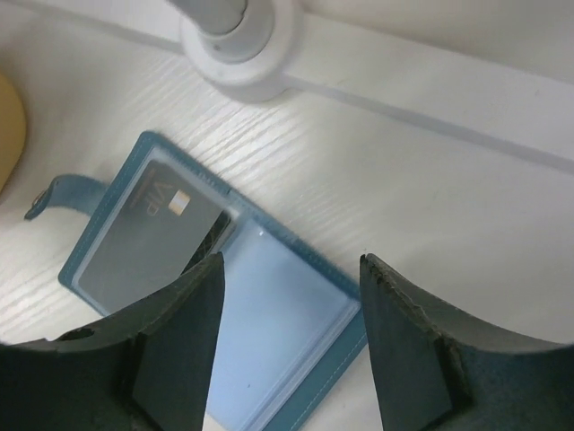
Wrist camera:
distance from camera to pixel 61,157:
0.227 m
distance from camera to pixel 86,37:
0.220 m
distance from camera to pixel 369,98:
0.170 m
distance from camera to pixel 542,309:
0.174 m
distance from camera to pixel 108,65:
0.218 m
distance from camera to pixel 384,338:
0.107 m
